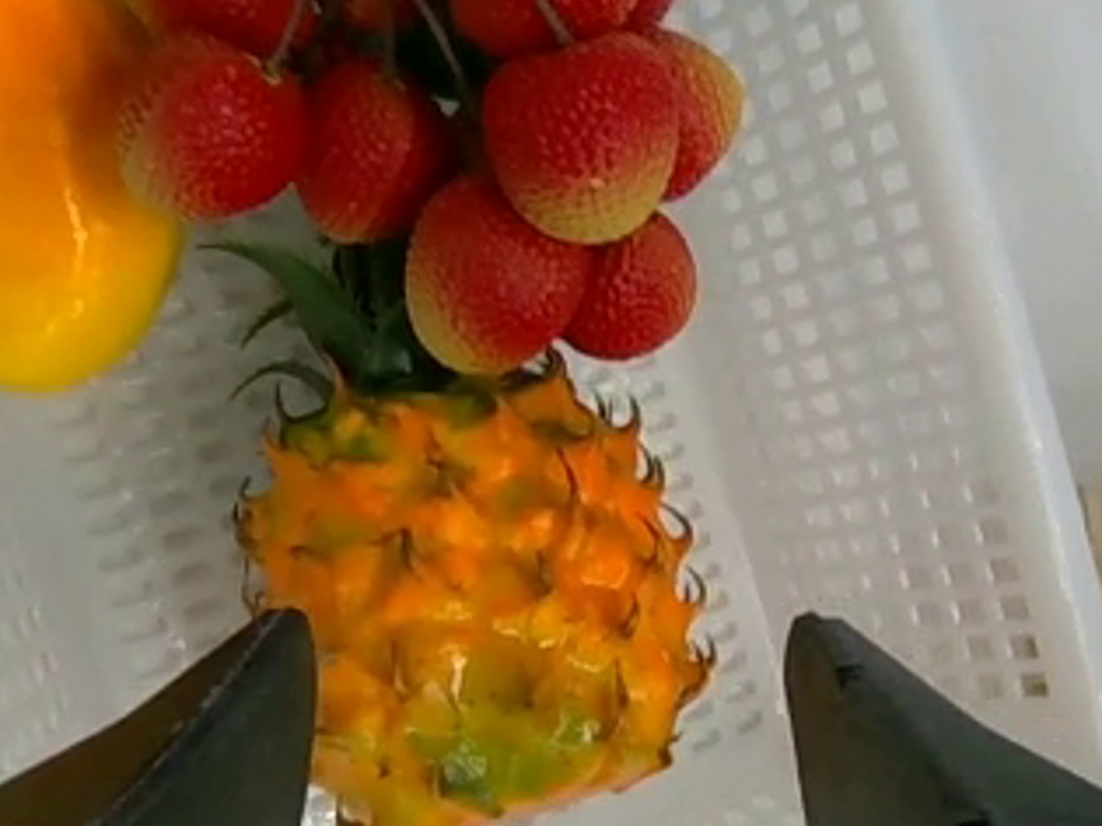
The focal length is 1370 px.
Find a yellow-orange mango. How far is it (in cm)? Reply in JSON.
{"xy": [19, 131], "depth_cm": 28.5}
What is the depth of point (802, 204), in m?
0.375
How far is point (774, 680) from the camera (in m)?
0.420
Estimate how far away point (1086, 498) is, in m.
0.481
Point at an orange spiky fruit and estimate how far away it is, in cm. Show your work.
Location: (477, 600)
Edges: (246, 562), (664, 478)
Size in pixels = sqrt((664 - 246)^2 + (562 - 478)^2) = 426 px
Actual size: about 9.5 cm
Distance = focal length * actual size / size in pixels = 1370 * 9.5 / 426 = 30.6 cm
